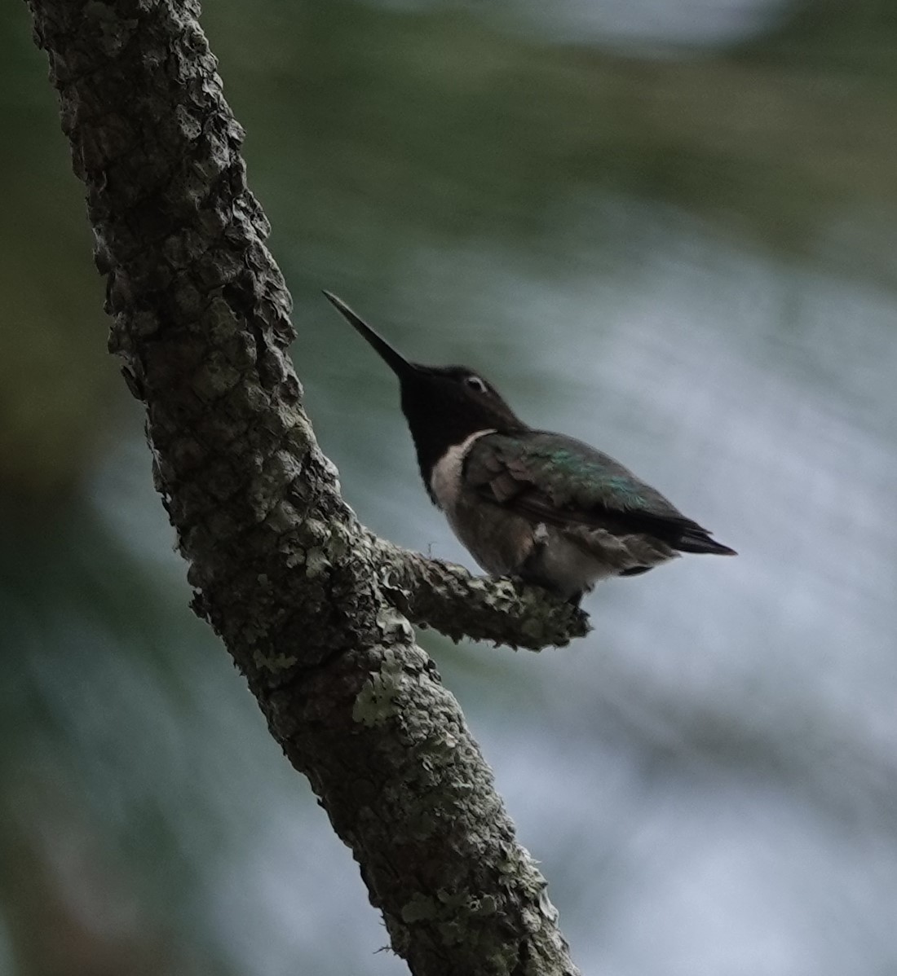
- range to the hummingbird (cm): 32
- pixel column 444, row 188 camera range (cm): 26
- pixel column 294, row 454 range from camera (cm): 22
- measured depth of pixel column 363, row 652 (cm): 23
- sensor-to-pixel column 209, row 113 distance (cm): 21
